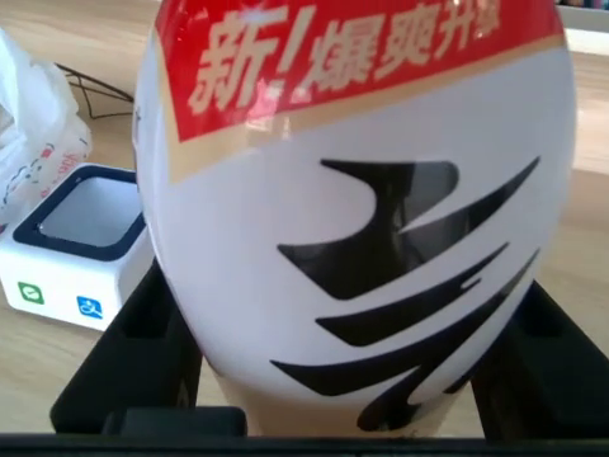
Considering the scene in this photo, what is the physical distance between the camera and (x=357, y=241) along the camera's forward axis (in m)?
0.059

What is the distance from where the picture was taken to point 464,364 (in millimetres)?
78

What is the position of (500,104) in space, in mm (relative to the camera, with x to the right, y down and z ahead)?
(26, -16, 56)

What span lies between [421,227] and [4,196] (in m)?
0.395

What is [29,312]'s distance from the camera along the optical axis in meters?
0.297

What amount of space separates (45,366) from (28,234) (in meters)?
0.089

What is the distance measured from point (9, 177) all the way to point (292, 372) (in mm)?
382

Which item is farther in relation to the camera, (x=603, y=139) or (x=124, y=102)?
(x=124, y=102)

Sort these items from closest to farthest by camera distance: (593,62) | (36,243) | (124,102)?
(36,243), (593,62), (124,102)

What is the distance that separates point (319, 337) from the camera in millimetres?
67

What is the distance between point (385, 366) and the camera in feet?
0.234

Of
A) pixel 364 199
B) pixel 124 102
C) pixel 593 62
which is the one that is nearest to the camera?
pixel 364 199

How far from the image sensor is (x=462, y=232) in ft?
0.200

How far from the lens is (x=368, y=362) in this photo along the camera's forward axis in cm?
7.0

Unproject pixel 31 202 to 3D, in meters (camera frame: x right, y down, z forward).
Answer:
(-0.243, -0.023, 0.360)

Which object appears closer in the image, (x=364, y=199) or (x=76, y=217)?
(x=364, y=199)

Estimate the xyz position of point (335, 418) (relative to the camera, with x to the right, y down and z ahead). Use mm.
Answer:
(6, 36, 79)

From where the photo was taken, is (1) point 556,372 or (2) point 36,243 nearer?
(1) point 556,372

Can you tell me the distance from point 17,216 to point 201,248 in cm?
36.9

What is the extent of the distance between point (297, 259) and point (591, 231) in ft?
1.537

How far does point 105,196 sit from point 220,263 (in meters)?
0.283

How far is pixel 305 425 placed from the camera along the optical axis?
82 millimetres

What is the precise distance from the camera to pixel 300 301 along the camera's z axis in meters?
0.064
